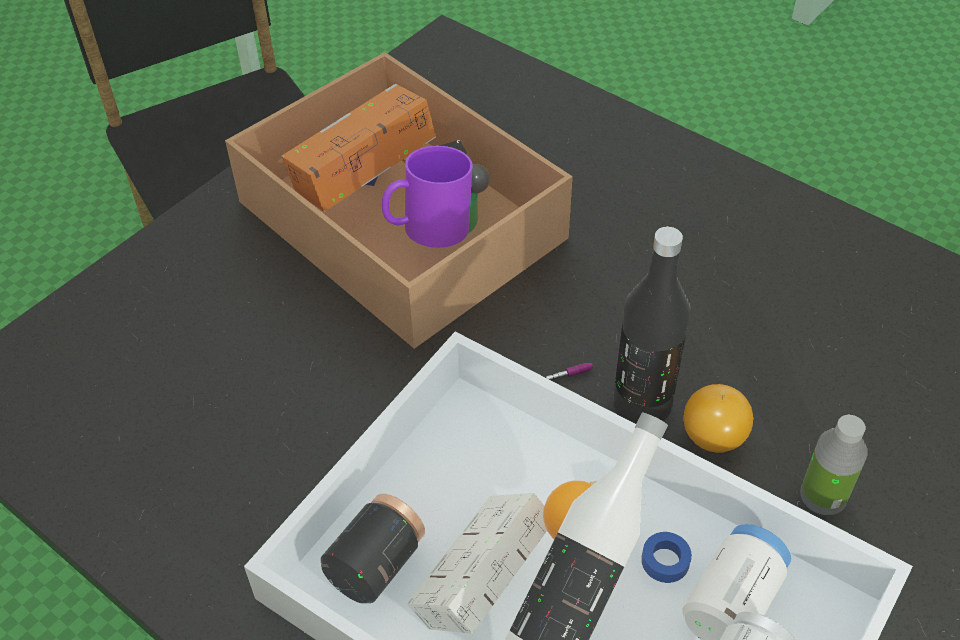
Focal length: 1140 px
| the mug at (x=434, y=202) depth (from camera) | 1.51 meters. |
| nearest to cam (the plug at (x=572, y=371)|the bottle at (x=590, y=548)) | The bottle. |
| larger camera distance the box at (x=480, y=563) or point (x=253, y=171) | Point (x=253, y=171). |
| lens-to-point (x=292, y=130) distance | 1.70 meters. |
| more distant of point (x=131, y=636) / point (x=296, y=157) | Point (x=131, y=636). |
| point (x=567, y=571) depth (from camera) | 1.13 meters. |
